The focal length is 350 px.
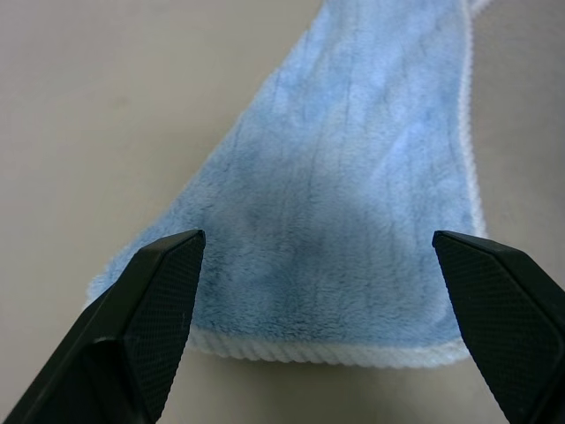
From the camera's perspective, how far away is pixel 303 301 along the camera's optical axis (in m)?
0.135

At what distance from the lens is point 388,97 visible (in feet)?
0.626

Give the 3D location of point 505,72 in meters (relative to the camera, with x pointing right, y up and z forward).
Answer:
(0.136, 0.086, 0.209)

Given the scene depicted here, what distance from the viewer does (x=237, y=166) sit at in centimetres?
16.1

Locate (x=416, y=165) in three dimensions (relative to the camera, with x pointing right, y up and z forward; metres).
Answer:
(0.067, 0.024, 0.174)

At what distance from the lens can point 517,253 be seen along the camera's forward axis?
7.5cm

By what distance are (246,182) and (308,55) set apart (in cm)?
10.2

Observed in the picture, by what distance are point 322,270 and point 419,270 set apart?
40mm

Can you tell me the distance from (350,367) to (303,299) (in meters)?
0.031

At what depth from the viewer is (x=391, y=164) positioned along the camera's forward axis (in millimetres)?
174

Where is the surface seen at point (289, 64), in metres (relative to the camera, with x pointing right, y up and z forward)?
(0.004, 0.089, 0.207)

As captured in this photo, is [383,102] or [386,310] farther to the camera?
[383,102]

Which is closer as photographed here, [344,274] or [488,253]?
[488,253]

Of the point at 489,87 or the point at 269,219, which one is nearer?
the point at 269,219

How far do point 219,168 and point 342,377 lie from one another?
10.1 centimetres

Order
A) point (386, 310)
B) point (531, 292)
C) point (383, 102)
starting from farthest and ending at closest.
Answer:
point (383, 102), point (386, 310), point (531, 292)

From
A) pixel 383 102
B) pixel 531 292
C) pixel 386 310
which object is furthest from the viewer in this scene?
pixel 383 102

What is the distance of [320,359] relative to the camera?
12.6 cm

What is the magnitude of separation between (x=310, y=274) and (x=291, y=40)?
162 millimetres

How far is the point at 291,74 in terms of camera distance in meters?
0.202

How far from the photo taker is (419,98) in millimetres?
196

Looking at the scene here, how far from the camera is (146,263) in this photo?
0.239 feet
